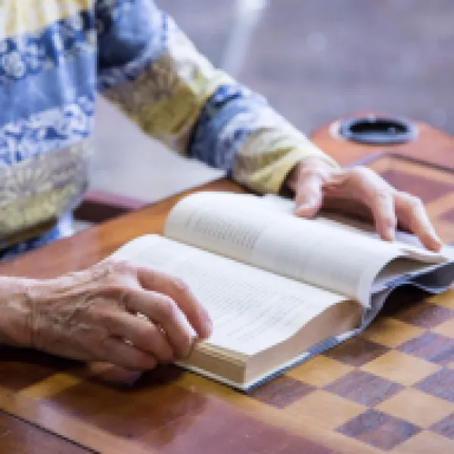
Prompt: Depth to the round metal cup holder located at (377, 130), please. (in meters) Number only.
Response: 1.67

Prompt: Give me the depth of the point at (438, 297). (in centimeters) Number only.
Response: 128

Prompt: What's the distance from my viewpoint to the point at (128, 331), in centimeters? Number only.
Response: 116

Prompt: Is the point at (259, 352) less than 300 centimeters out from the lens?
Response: yes

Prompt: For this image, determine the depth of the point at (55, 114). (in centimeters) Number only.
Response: 150

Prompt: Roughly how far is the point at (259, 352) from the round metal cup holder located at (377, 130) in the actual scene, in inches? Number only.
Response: 23

